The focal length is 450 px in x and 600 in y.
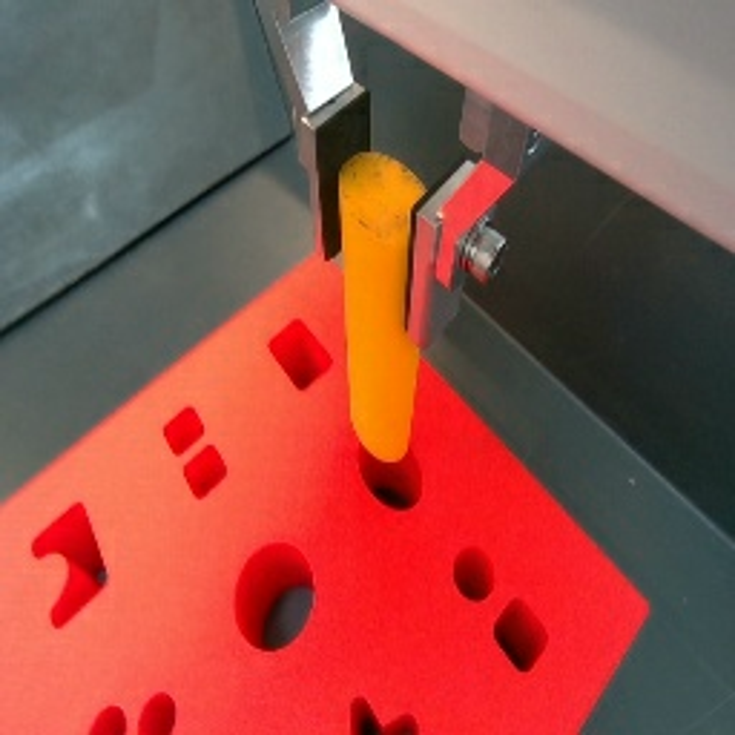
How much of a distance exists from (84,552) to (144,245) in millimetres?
215

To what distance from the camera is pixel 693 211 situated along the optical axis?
0.06 metres

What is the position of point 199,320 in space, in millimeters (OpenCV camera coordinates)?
(-120, -27, 337)

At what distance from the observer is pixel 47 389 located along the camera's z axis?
318mm

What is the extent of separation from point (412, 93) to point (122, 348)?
0.25 m

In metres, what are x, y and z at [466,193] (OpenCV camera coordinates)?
(0.027, -0.032, 0.111)

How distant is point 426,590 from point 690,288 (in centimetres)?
16.9

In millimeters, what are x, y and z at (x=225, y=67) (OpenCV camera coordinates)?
(-124, -209, 413)

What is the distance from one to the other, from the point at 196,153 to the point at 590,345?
342mm

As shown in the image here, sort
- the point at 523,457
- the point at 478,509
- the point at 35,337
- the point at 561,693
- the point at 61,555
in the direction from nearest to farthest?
the point at 561,693
the point at 478,509
the point at 61,555
the point at 523,457
the point at 35,337

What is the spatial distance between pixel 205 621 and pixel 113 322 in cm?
22.3

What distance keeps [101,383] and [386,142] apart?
24.9cm

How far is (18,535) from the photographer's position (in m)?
0.21

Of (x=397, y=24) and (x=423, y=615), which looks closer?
(x=397, y=24)

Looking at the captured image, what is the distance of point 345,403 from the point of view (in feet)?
0.77

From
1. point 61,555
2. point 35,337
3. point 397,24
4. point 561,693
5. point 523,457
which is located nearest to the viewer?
point 397,24

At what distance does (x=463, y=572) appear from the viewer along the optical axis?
0.21 meters

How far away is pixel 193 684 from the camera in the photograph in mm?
179

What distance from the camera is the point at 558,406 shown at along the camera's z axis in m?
0.28

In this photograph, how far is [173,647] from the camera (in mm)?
186

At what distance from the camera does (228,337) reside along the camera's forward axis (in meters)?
0.26
